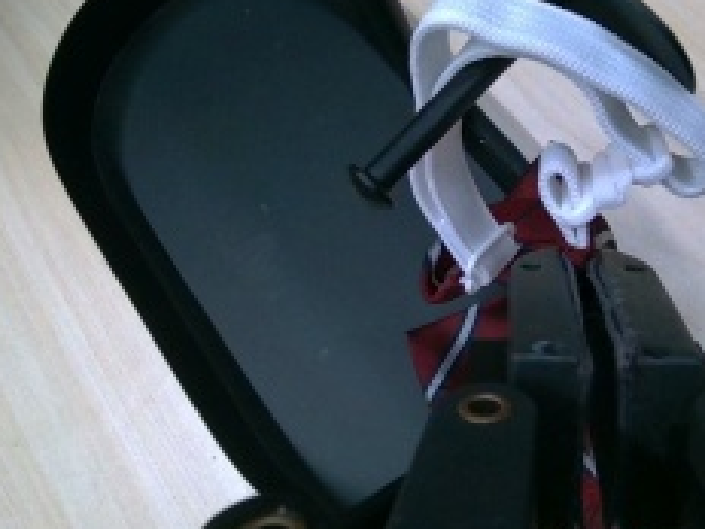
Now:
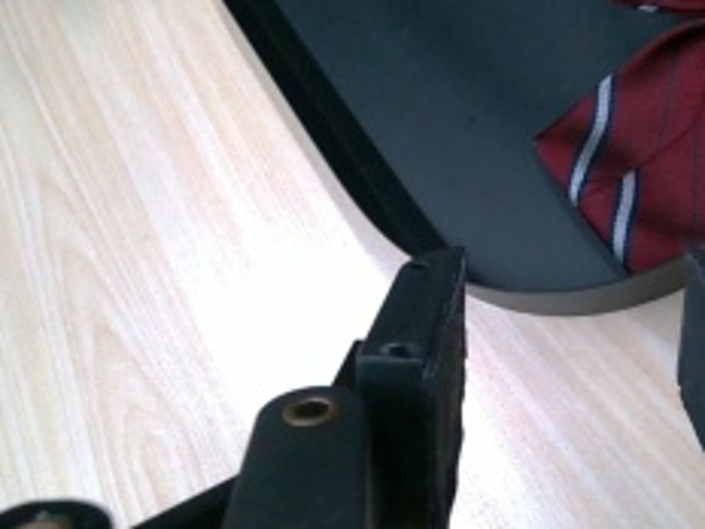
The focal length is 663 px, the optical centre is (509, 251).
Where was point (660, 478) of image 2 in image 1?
out of view
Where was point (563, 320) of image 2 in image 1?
out of view
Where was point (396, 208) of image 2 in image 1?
[259, 428]
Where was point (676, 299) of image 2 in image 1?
hidden
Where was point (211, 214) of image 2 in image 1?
[84, 423]
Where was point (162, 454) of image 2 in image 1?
out of view
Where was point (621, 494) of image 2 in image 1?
out of view
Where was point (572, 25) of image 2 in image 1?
[408, 270]
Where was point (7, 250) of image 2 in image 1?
out of view
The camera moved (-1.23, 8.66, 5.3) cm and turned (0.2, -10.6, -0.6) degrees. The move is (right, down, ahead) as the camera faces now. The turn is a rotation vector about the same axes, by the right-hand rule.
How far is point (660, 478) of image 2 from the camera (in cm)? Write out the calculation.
In image 1: out of view, so can't triangulate
Estimated depth ≈ 17.9 cm
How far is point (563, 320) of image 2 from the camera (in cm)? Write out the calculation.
In image 1: out of view, so can't triangulate
Estimated depth ≈ 20.1 cm
